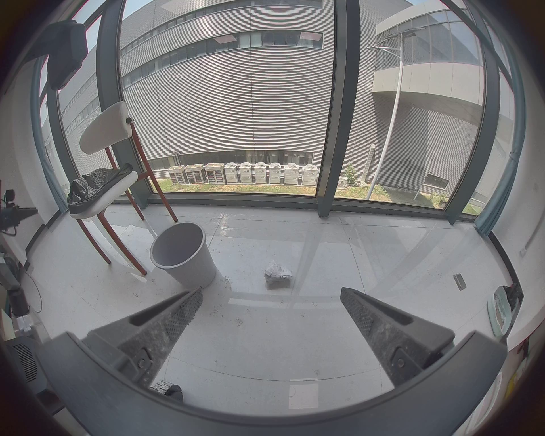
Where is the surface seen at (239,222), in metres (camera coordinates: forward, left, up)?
(0.900, 0.201, -0.026)

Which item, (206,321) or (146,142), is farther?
(146,142)

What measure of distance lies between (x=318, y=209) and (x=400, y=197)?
726 mm

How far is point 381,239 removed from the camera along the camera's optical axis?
2.552ft

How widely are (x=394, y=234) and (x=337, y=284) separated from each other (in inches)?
23.31

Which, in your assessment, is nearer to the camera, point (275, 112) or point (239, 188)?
point (275, 112)

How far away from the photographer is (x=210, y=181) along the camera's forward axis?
100.8 centimetres

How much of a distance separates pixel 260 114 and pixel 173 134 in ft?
1.949

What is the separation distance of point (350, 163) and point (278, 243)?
2.213ft

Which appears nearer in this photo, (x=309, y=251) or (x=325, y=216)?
(x=309, y=251)

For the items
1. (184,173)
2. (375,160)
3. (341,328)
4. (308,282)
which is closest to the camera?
(341,328)

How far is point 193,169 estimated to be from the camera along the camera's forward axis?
3.122 feet

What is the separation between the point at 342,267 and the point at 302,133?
0.750 metres

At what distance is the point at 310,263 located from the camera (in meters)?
0.683

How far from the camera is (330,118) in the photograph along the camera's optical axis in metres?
0.677

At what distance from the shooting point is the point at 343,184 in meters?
0.934

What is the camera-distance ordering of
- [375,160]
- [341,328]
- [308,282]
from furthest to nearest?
[375,160] > [308,282] > [341,328]

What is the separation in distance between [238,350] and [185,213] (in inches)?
35.55

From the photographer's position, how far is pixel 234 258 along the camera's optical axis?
2.322ft

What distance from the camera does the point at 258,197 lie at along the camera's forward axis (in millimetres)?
1007

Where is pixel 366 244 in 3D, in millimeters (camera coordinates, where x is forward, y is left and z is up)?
(757, -546, -147)

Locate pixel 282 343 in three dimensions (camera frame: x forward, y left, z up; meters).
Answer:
(0.430, -0.040, -0.446)

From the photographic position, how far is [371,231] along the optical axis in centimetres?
82.9
